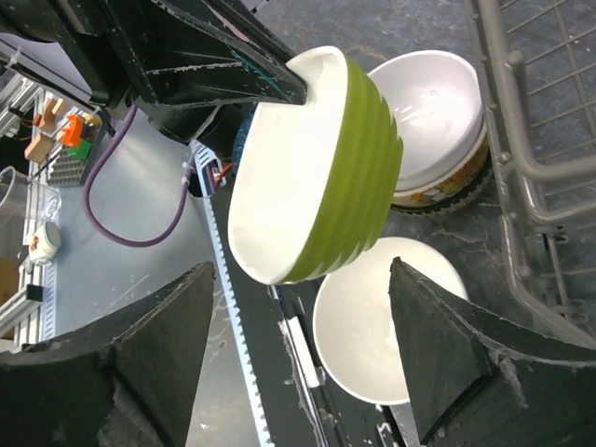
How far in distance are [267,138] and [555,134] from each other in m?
0.253

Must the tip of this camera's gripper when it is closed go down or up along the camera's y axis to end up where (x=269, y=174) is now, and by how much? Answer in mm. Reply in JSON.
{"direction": "up", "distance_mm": 44}

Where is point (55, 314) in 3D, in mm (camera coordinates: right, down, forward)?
(-396, 149, 660)

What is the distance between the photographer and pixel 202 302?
132mm

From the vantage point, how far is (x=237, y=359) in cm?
42.2

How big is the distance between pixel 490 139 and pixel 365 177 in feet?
0.259

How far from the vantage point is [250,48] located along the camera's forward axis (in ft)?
0.616

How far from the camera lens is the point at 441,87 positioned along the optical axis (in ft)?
0.997

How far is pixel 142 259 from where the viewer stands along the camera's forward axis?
57.5 cm

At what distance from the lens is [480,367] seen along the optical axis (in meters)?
0.072

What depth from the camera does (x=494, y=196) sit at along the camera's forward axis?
336mm

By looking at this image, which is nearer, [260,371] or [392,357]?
[392,357]

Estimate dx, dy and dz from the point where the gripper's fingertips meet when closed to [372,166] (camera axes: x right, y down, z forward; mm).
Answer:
(27, -39, 1)

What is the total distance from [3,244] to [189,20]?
354.9cm

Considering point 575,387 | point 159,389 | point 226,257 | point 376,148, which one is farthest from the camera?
point 226,257

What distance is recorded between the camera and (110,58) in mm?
194

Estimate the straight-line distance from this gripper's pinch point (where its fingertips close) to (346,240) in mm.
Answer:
21

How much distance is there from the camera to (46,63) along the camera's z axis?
669 millimetres

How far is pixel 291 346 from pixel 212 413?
0.381 ft

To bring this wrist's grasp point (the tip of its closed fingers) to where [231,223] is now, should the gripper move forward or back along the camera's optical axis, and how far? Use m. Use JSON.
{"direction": "forward", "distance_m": 0.067}

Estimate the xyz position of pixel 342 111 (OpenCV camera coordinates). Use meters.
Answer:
(0.015, -0.039, 0.140)

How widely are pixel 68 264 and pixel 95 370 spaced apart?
0.721 metres

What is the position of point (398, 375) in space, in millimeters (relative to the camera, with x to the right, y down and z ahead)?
(73, 111, 290)

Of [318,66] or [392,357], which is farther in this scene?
[392,357]

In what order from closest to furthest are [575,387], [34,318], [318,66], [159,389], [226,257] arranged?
[575,387] < [159,389] < [318,66] < [226,257] < [34,318]

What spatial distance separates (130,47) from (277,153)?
0.086 metres
